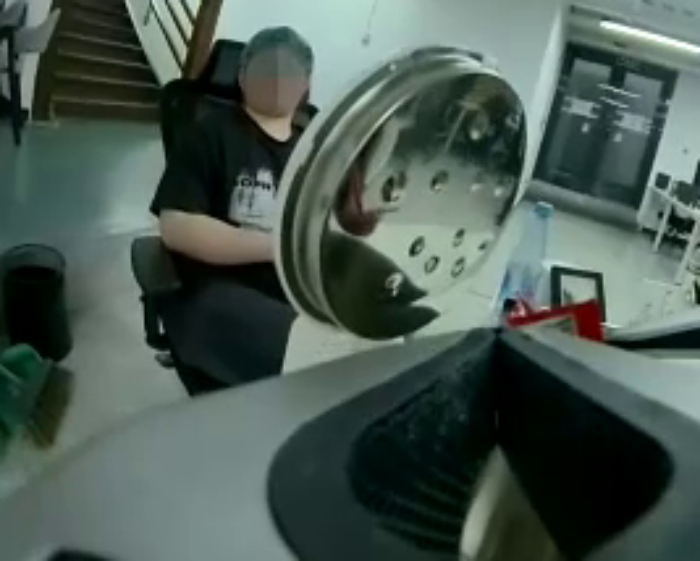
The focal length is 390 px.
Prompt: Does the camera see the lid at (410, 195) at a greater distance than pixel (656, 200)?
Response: no

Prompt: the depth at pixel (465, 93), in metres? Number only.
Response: 0.12

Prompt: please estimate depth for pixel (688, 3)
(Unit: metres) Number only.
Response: 2.22

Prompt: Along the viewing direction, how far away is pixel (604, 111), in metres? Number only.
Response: 3.69

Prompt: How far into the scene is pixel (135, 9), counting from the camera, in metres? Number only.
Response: 3.76

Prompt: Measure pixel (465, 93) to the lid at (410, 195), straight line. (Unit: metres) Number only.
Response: 0.04

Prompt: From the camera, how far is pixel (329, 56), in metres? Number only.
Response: 3.98

